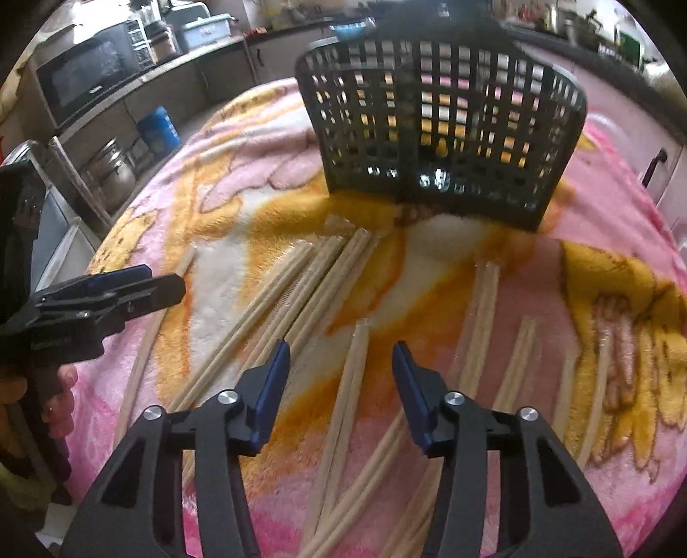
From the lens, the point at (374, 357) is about 13.5 centimetres away.
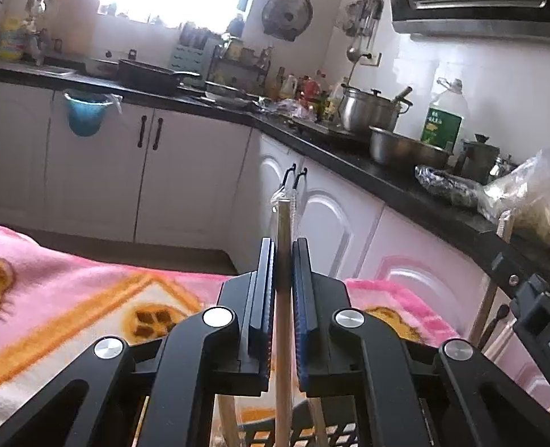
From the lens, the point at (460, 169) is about 94.4 centimetres away.
